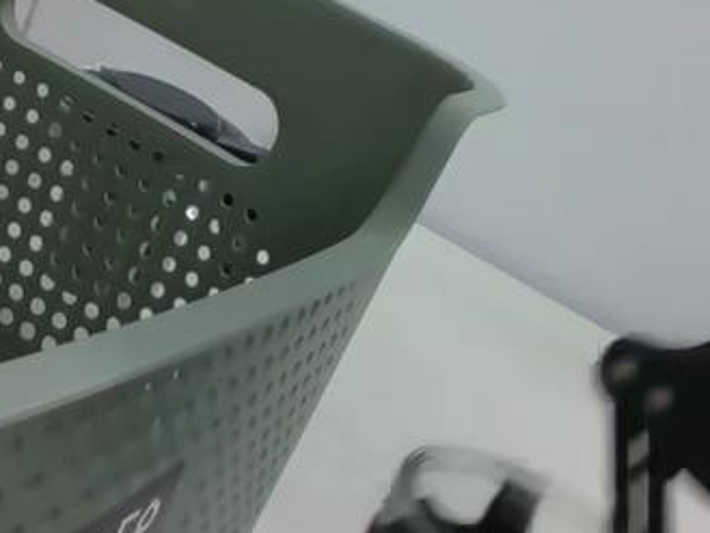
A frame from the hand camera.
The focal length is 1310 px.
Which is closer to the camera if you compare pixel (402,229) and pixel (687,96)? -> Pixel (402,229)
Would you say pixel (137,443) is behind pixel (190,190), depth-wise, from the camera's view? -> No
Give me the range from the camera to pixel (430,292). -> 83.0 centimeters
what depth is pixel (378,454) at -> 58.9 centimeters
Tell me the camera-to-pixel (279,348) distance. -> 30.4 centimeters
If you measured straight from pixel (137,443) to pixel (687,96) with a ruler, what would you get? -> 73.1 centimeters
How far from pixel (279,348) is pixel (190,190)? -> 14.3 centimeters
